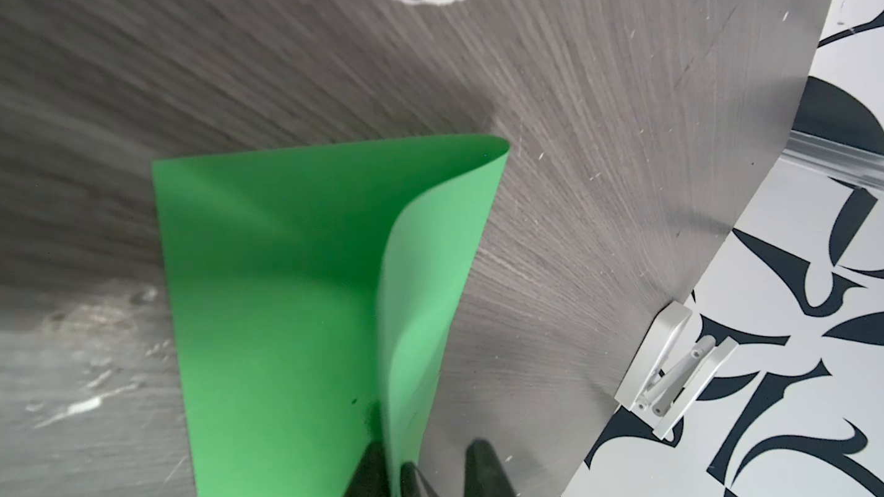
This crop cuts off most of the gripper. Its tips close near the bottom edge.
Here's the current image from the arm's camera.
In the wrist cam view, is the green paper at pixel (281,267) up or down from where the gripper points, and by how much?
A. down by 35 millimetres
B. up by 35 millimetres
B.
How far in the gripper's pointing direction does the green paper lie beyond the fingertips?
A. 25 millimetres
B. 35 millimetres
C. 49 millimetres
A.
Left/right offset of the green paper with respect to the end effector?
A. left by 34 millimetres
B. right by 34 millimetres
A.
